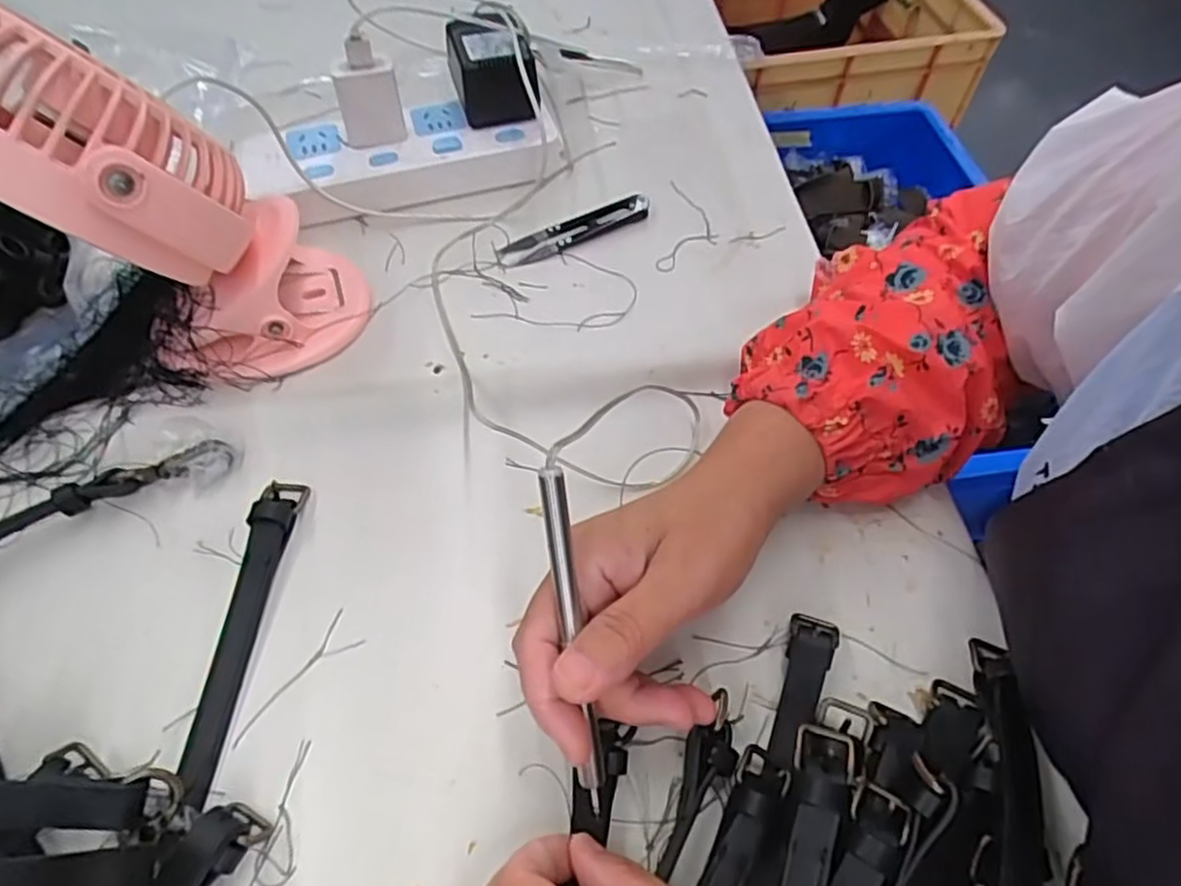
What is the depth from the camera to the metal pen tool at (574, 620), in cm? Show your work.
Edges: (550, 467), (597, 817)
True size parallel to the image plane ≈ 13.0 cm
Apparent size = sqrt((597 - 550)^2 + (817 - 467)^2) = 353 px
Focal length ≈ 730 px
Depth = focal length * true size / apparent size = 730 * 13.0 / 353 = 26.9 cm
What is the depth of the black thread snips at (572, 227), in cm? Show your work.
Edges: (499, 262), (649, 203)
True size parallel to the image plane ≈ 10.4 cm
Apparent size = sqrt((649 - 499)^2 + (262 - 203)^2) = 161 px
Depth = focal length * true size / apparent size = 730 * 10.4 / 161 = 47.2 cm
